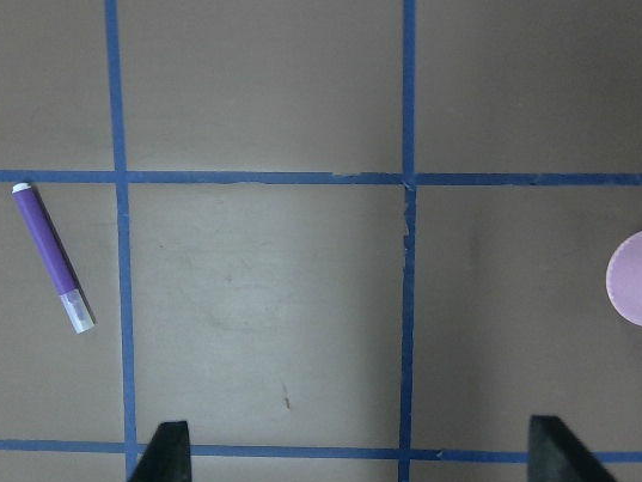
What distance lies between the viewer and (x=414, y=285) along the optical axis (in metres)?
0.472

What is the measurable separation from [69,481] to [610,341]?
491 millimetres

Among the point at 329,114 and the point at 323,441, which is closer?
the point at 329,114

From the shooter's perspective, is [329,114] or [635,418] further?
[635,418]

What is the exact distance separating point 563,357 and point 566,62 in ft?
0.805

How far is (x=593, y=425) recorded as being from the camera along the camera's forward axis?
0.488 metres

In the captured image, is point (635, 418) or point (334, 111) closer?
point (334, 111)

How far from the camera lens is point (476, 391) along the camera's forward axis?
48.5 cm

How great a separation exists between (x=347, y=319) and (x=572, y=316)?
19.1 cm

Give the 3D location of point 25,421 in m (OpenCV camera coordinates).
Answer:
(-0.263, 0.161, 0.491)

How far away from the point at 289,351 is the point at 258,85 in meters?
0.226

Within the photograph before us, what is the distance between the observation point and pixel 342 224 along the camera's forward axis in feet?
1.528

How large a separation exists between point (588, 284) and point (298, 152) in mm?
268

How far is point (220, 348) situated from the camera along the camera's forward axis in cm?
48.1

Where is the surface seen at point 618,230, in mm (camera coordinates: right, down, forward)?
(248, -9, 465)

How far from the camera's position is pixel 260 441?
49.2 cm

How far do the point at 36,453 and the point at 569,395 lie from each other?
0.474 m

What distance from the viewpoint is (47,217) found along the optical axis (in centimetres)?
46.6

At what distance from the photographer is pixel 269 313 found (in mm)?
477

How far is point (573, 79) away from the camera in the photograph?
449 mm

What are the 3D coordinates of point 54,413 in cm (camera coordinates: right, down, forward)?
(-23.6, 15.3, 49.0)
